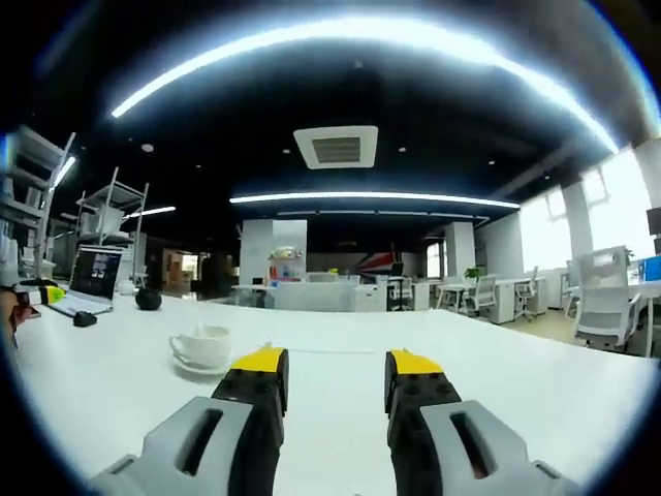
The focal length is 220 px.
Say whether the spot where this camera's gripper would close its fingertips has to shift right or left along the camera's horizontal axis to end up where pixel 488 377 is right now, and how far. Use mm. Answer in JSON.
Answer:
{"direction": "right", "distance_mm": 242}

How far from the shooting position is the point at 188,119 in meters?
1.76

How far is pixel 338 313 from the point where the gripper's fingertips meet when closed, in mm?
935

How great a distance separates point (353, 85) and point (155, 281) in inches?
219.09

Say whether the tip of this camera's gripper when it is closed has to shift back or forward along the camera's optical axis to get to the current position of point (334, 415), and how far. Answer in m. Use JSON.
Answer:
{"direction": "forward", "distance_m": 0.085}

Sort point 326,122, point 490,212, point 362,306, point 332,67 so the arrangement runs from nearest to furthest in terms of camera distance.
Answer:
point 332,67
point 326,122
point 362,306
point 490,212

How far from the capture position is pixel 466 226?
5.13 metres

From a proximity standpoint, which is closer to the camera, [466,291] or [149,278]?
[466,291]

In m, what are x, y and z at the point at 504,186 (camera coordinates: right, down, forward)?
(3.312, -1.229, 3.212)

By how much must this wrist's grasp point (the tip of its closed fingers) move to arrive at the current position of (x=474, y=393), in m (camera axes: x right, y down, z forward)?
(0.189, 0.153, 0.088)

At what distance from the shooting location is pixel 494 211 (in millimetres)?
4516

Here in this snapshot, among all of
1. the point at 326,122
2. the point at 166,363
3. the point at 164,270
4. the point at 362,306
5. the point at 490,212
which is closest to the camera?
the point at 166,363

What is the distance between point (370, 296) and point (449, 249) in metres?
3.14

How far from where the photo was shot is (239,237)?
5.16 metres

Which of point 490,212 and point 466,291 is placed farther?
point 490,212

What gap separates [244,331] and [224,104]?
2.26 metres

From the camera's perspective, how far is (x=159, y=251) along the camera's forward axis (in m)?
4.15

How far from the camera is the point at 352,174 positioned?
3.33 metres

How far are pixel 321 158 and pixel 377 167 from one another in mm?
929

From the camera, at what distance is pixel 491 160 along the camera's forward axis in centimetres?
250.4

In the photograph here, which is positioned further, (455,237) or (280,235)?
(455,237)

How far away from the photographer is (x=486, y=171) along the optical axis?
280.2cm

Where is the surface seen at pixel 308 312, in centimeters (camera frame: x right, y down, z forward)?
(-13.6, 31.4, 104.4)

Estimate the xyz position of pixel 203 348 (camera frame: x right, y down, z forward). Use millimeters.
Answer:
(-211, 160, 277)

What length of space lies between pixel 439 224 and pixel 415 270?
139.6cm

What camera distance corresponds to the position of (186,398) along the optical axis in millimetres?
190

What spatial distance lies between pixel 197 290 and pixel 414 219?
5634mm
